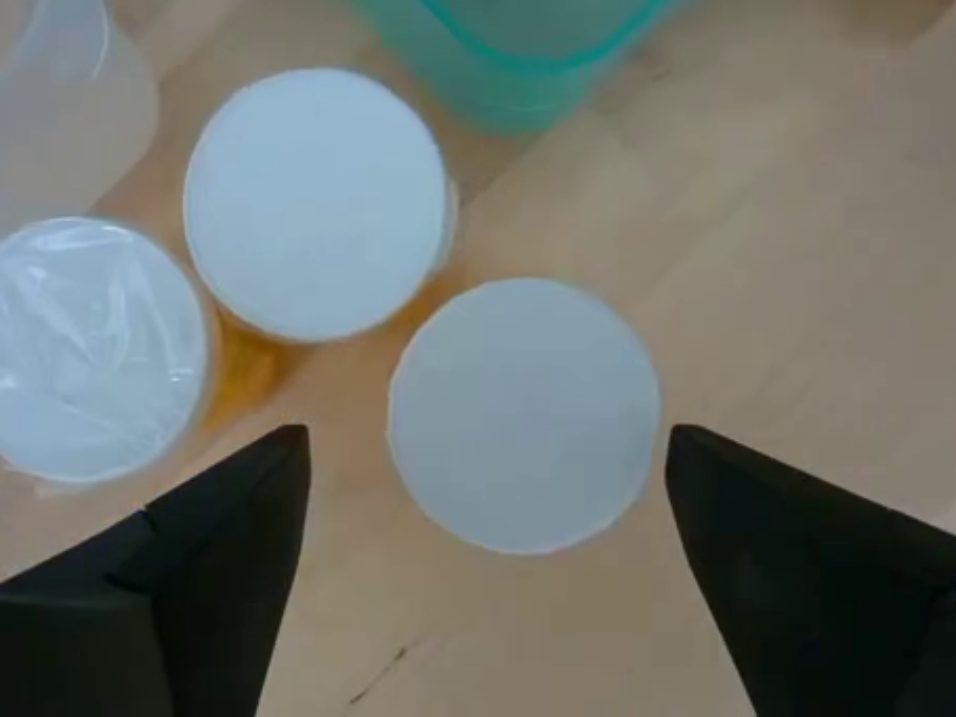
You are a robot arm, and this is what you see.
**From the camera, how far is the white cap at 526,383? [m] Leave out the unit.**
0.112

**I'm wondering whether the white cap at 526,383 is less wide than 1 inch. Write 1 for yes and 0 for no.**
0

